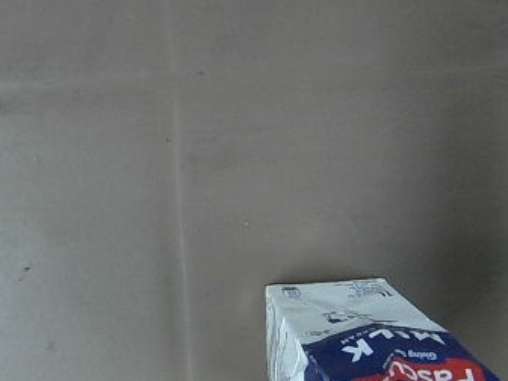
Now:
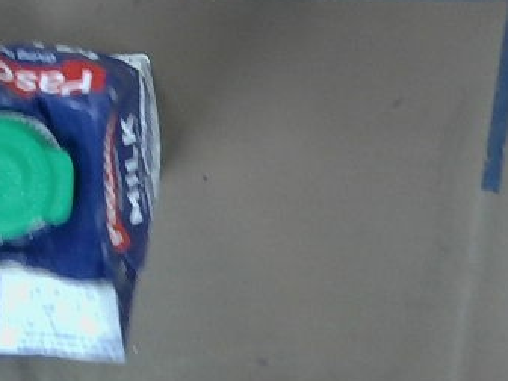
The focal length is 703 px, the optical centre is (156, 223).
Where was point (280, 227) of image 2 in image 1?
out of view
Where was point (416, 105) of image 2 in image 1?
out of view
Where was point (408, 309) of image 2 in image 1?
out of view
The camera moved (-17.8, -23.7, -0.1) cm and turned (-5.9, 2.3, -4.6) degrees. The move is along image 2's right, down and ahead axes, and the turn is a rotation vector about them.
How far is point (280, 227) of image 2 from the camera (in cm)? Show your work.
In image 1: out of view, so can't triangulate
Estimated depth ≈ 37.5 cm
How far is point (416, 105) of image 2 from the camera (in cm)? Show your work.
In image 1: out of view, so can't triangulate
Estimated depth ≈ 35.9 cm
